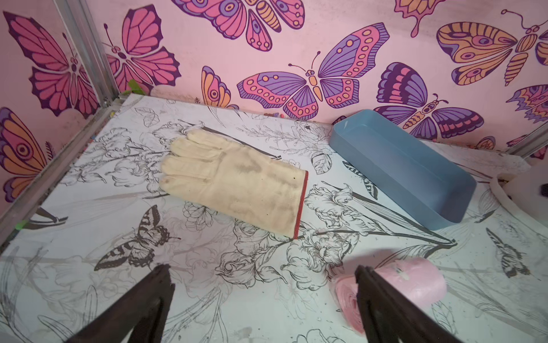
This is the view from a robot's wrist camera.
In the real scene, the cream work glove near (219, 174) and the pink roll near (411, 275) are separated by 0.29 m, point to point.
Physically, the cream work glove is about 0.23 m in length.
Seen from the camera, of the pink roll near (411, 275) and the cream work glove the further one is the cream work glove.
